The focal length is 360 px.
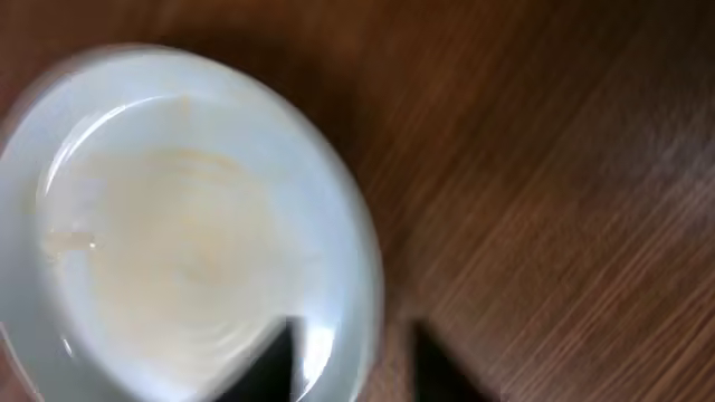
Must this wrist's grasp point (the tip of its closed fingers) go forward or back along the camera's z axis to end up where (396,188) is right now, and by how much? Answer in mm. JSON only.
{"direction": "forward", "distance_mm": 55}

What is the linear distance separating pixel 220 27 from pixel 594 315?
194mm

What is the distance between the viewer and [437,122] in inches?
5.65

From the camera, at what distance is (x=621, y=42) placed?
12.9cm

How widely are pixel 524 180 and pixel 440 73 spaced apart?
5.3 cm

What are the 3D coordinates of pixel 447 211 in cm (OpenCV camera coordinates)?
(3.8, 0.5, 14.8)

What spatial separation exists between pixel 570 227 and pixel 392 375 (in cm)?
9.7

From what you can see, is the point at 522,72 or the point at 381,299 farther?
the point at 381,299

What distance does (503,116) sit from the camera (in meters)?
0.139

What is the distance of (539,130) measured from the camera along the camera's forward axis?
0.452 feet

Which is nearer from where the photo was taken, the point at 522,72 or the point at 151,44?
the point at 522,72

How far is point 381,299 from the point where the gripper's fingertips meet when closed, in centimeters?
6.4

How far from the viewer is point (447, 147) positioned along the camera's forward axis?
14.4cm

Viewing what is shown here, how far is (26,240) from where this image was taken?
136mm

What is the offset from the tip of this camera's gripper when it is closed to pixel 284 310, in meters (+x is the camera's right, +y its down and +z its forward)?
(-0.024, 0.004, 0.030)

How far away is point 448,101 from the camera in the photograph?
5.58 inches

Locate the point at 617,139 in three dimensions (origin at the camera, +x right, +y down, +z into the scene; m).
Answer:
(0.098, -0.023, 0.134)

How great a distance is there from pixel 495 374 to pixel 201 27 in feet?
0.638

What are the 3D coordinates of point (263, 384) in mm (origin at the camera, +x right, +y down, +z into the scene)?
(-17, 34, 67)

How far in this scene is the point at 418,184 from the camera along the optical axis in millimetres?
148

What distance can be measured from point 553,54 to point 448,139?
0.159ft

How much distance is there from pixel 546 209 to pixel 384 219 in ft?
0.209

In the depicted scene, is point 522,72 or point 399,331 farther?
point 399,331

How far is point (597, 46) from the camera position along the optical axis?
0.131 meters

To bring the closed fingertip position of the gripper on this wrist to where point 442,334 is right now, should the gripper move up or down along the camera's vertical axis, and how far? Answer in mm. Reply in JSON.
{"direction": "down", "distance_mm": 23}
